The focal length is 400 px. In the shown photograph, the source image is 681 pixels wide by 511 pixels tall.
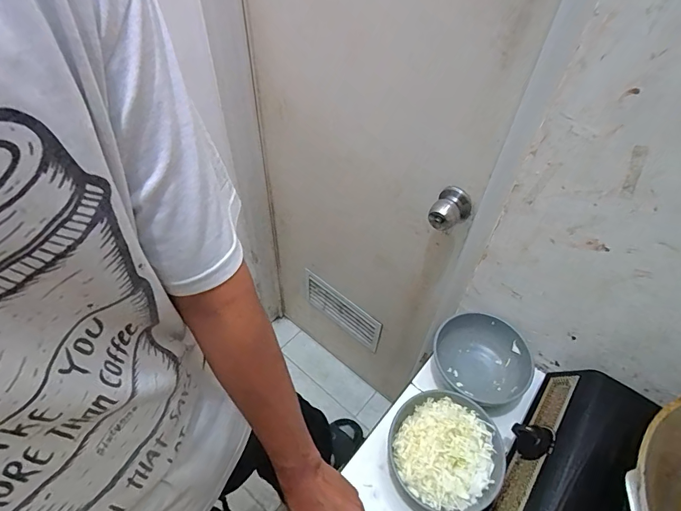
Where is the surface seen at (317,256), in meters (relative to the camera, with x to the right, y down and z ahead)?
(-0.068, 0.004, 1.262)

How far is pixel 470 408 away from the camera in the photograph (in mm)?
593

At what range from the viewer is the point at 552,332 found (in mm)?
630

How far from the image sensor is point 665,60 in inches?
13.44

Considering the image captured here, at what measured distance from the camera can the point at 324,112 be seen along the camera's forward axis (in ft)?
2.935

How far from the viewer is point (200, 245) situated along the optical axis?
0.313 meters

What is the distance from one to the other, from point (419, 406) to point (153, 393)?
0.392 m

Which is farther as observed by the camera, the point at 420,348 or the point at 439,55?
the point at 420,348

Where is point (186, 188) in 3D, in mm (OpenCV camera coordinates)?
(-105, -47, 285)

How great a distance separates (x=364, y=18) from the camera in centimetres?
70.4

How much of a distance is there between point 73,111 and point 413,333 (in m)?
1.051

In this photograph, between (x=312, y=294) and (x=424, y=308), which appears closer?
(x=424, y=308)

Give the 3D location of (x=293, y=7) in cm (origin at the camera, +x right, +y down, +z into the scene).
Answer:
(-9.0, -48.8, 79.7)

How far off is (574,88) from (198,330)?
46.3 centimetres

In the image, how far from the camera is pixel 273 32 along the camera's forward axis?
85.6 cm

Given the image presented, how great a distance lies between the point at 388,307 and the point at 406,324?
0.231 ft

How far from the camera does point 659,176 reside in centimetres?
39.9

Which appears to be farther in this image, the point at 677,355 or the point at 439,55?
the point at 439,55

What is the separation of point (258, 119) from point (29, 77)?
0.892 metres

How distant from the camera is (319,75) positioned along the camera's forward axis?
2.763ft

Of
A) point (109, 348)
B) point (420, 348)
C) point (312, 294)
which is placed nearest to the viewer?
point (109, 348)

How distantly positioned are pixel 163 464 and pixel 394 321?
2.821 ft

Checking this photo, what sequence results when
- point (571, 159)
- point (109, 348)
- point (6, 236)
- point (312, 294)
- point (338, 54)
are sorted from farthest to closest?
1. point (312, 294)
2. point (338, 54)
3. point (571, 159)
4. point (109, 348)
5. point (6, 236)
